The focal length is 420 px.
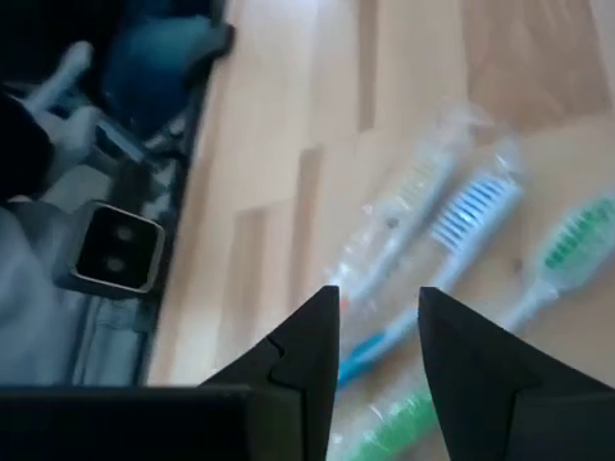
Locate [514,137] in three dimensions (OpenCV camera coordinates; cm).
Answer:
(7.4, -3.3, 14.3)

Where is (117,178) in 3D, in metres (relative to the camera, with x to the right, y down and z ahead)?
(-0.114, -0.031, 0.259)

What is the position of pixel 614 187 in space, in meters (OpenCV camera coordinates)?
(0.092, -0.013, 0.117)

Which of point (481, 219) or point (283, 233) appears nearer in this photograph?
point (481, 219)

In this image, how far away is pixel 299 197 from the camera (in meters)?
0.206

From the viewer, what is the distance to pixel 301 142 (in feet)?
0.720

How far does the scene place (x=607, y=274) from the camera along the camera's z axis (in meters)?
0.111

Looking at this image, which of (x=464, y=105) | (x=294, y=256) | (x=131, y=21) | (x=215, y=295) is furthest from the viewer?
(x=131, y=21)

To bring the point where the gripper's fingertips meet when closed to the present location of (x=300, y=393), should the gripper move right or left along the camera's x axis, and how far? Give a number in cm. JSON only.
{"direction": "left", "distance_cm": 2.0}

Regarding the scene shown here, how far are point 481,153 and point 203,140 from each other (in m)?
0.195

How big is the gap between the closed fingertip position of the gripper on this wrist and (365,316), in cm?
5.2

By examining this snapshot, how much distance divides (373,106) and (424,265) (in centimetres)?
8.5

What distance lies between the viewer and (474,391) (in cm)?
6.8

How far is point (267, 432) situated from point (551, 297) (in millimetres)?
109

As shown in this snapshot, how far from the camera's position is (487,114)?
15.4 cm

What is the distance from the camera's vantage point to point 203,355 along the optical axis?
0.696 feet

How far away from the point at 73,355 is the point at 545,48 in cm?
61.4

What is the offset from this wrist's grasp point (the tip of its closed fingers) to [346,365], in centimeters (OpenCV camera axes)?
(-0.5, 2.9, 4.0)

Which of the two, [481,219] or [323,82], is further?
[323,82]

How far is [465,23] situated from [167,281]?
20.9 centimetres

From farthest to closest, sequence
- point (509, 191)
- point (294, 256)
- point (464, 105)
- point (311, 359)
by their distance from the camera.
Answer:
point (294, 256)
point (464, 105)
point (509, 191)
point (311, 359)

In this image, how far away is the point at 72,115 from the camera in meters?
0.689

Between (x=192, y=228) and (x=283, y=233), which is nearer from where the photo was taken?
(x=283, y=233)

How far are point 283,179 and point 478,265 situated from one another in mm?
114

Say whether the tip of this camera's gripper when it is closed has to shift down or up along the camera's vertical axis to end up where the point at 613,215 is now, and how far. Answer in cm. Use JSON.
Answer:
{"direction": "up", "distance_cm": 2.3}

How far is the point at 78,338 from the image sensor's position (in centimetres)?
56.6

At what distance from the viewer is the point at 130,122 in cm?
117.3
